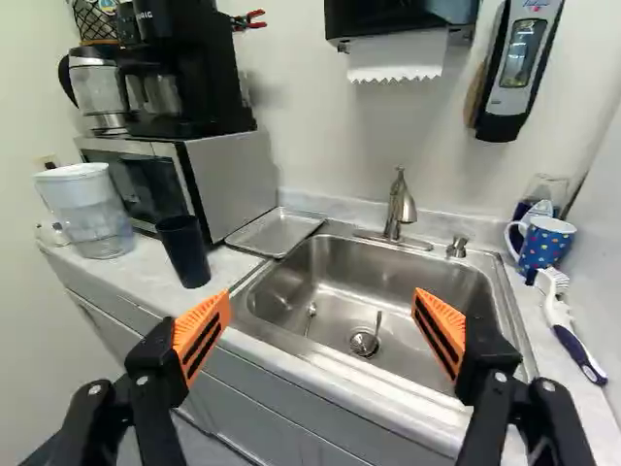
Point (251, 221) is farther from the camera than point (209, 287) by 26.9 cm.
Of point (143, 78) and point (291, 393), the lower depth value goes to point (291, 393).
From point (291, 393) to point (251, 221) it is 58.4 cm.
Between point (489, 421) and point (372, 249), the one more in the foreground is point (489, 421).
